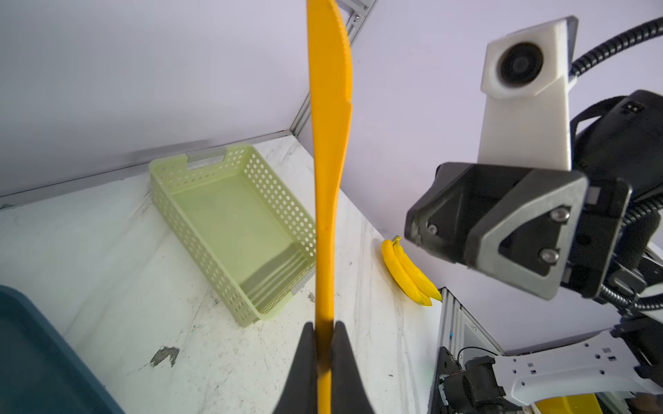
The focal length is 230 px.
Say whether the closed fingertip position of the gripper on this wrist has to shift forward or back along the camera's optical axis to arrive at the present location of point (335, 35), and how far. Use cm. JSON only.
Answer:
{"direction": "back", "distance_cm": 2.4}

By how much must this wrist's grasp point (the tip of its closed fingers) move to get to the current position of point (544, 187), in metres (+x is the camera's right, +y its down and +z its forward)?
(0.111, -0.059, 0.023)

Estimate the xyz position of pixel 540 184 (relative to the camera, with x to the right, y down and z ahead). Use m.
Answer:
(0.110, -0.010, 0.120)

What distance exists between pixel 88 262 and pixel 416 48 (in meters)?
0.755

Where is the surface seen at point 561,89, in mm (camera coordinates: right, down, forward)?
(125, -57, 124)

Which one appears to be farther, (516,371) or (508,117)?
(516,371)

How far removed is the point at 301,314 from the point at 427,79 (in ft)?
1.975

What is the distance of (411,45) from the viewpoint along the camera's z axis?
586 millimetres

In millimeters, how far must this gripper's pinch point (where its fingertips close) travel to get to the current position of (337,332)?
12

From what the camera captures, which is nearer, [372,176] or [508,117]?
[508,117]

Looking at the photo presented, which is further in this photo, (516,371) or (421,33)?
(421,33)

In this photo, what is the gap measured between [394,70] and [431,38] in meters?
0.103

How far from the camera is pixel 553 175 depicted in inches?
4.85

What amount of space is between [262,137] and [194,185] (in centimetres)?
29.5

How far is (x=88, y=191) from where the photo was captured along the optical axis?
14.41 inches

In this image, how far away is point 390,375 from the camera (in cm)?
48.3

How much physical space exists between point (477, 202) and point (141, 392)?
1.344 ft

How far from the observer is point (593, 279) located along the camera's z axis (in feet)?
0.433

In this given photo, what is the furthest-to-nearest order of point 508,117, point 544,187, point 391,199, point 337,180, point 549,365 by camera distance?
point 391,199 → point 549,365 → point 508,117 → point 544,187 → point 337,180

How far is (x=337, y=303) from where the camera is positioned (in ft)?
1.678

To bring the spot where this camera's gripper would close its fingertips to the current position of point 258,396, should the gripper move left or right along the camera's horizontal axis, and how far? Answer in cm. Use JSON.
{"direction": "left", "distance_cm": 9.7}

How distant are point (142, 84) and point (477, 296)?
3.182ft

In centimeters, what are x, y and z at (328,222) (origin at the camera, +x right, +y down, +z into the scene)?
(0.1, 0.6, 8.4)

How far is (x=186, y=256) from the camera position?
39.3 centimetres

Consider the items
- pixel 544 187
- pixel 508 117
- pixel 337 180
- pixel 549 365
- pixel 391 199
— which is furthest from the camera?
pixel 391 199

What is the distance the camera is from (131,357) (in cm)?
29.3

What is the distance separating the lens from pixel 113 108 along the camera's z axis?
347 millimetres
